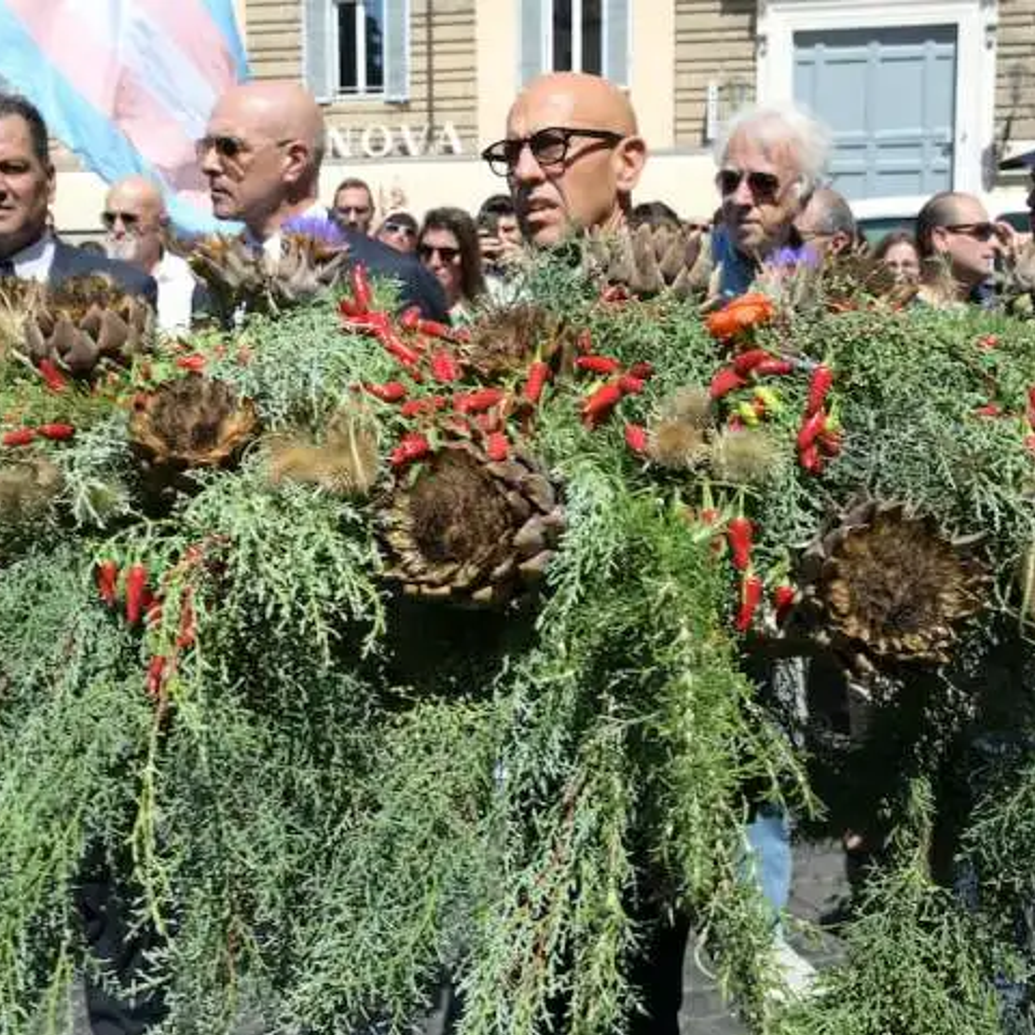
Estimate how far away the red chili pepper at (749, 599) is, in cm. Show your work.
Edges: (753, 573), (744, 632)
Actual size ≈ 6.4 cm
Apparent size = sqrt((753 - 744)^2 + (632 - 573)^2) = 60 px
Focal length ≈ 1600 px
Distance from the camera = focal length * actual size / apparent size = 1600 * 6.4 / 60 = 170.7 cm
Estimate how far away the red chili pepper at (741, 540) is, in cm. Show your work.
Edges: (740, 516), (740, 571)
Actual size ≈ 6.0 cm
Apparent size = 571 - 516 = 55 px
Distance from the camera = focal length * actual size / apparent size = 1600 * 6.0 / 55 = 174.5 cm
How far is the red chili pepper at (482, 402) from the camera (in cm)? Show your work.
Edges: (453, 407), (504, 393)
Actual size ≈ 6.0 cm
Apparent size = sqrt((504 - 453)^2 + (407 - 393)^2) = 53 px
Distance from the camera = focal length * actual size / apparent size = 1600 * 6.0 / 53 = 181.1 cm
